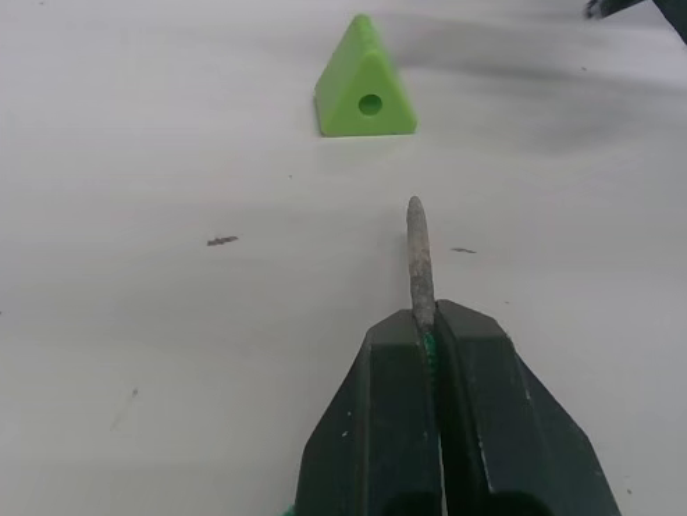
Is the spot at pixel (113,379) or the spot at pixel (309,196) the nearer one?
spot at pixel (113,379)
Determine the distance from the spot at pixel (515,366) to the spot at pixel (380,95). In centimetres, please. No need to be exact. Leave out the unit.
12
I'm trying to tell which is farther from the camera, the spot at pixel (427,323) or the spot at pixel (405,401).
spot at pixel (427,323)
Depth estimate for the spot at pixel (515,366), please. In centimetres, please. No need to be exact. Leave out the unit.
7
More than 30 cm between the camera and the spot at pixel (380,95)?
no
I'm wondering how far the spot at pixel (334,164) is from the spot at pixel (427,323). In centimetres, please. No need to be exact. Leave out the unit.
9
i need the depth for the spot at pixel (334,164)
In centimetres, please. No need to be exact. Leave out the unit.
16
